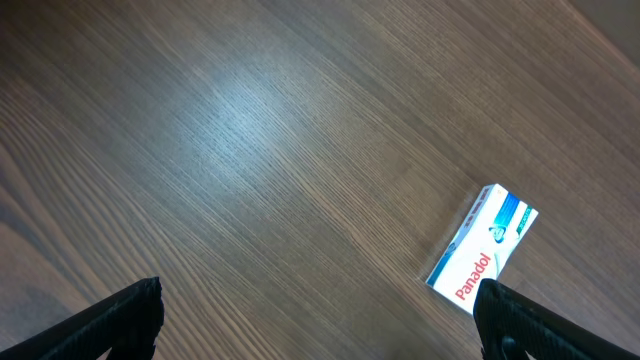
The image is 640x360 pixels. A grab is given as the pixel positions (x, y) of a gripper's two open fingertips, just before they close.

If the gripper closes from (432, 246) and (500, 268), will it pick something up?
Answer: Yes

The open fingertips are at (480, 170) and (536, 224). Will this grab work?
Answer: No

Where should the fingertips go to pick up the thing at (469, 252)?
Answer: [[454, 201], [485, 287]]

